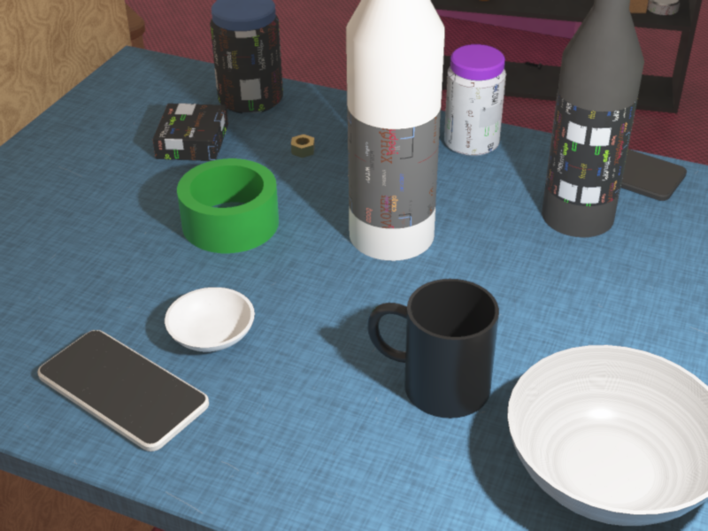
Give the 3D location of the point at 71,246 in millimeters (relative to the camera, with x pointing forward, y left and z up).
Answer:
(1065, 291, 20)

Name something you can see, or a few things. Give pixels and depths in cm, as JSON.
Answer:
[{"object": "bowl", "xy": [613, 434], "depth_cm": 85.7}]

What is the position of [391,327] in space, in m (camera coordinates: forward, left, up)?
(0.967, -0.035, -0.057)

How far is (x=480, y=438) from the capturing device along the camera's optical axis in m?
0.861

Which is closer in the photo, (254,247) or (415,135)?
(415,135)

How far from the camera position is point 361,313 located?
3.219 feet

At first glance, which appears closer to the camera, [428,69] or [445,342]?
[445,342]

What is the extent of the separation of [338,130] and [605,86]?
0.373m

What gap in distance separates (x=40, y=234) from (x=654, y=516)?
677mm

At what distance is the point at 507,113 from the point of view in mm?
2940

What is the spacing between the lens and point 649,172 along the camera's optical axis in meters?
1.145

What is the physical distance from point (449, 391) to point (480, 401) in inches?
1.52

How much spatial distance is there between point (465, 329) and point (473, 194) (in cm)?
26.3

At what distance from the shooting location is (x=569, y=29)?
128.51 inches

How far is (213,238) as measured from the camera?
1.043 metres

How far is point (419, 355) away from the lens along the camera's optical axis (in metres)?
0.848

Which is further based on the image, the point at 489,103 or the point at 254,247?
the point at 489,103

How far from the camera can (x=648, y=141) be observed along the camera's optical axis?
2.823m
